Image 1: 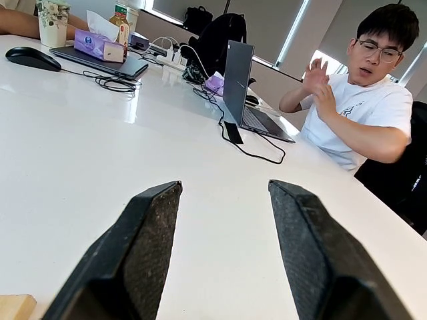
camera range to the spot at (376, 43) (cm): 68.8
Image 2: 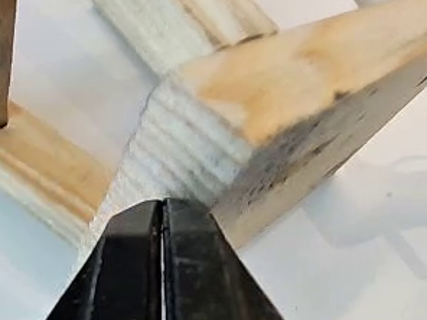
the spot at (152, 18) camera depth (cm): 10.5
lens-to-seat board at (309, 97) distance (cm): 10.2
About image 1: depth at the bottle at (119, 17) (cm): 71.6
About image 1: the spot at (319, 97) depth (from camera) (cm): 75.1
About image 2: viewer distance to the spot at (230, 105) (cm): 8.9
